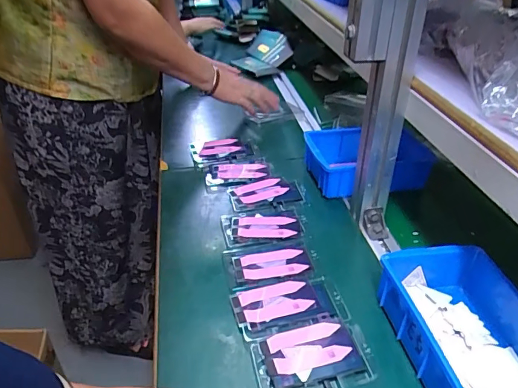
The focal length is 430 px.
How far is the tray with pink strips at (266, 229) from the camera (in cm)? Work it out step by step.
Edge pixels: (223, 232), (300, 222)
Actual size ≈ 11.8 cm
Apparent size = sqrt((300 - 223)^2 + (232 - 222)^2) = 78 px
Depth = focal length * actual size / apparent size = 430 * 11.8 / 78 = 65.1 cm
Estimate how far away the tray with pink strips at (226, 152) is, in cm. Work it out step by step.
Edge pixels: (191, 157), (251, 144)
Actual size ≈ 12.0 cm
Apparent size = sqrt((251 - 191)^2 + (157 - 144)^2) = 61 px
Depth = focal length * actual size / apparent size = 430 * 12.0 / 61 = 84.6 cm
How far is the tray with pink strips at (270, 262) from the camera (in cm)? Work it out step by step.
Edge pixels: (227, 269), (308, 256)
Actual size ≈ 11.1 cm
Apparent size = sqrt((308 - 227)^2 + (269 - 256)^2) = 82 px
Depth = focal length * actual size / apparent size = 430 * 11.1 / 82 = 58.2 cm
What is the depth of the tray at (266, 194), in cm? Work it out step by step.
Edge pixels: (230, 202), (299, 188)
Actual size ≈ 11.7 cm
Apparent size = sqrt((299 - 230)^2 + (202 - 188)^2) = 70 px
Depth = focal length * actual size / apparent size = 430 * 11.7 / 70 = 71.9 cm
